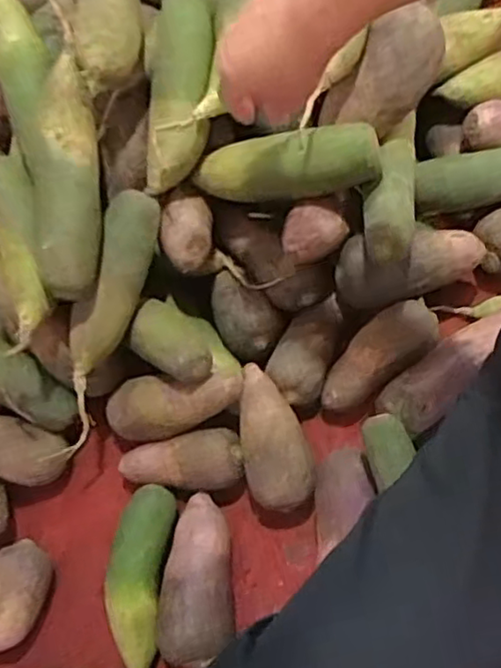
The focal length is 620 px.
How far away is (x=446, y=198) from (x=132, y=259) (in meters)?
0.354

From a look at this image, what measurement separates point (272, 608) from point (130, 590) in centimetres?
15.2

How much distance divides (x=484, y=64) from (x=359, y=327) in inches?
13.07

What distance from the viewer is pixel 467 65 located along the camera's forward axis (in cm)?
76.8

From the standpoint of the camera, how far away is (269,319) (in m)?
0.714

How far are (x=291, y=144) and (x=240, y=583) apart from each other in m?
0.461

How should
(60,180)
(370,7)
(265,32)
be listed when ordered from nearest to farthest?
(370,7)
(265,32)
(60,180)

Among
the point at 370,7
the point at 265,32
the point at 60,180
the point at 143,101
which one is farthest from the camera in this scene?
the point at 143,101

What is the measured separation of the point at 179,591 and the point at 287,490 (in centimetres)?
15.1

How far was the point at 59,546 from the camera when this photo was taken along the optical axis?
2.375ft

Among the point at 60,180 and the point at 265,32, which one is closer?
the point at 265,32

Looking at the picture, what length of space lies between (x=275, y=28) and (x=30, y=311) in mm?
338

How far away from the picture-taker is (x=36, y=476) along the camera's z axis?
703mm

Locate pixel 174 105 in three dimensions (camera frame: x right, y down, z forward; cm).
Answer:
(-6.4, -21.0, 69.6)

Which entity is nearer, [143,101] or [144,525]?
[144,525]

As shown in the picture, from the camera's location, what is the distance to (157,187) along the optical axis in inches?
27.31

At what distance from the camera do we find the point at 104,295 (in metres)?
0.675

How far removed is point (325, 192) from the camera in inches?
26.97

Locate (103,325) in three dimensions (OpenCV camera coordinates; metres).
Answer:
(-0.140, 0.000, 0.676)

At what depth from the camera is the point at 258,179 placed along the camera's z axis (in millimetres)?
687

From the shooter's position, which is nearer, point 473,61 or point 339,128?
point 339,128

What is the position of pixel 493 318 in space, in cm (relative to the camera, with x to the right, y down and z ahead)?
(27.1, -1.7, 67.8)

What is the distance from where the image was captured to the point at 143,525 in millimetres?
675
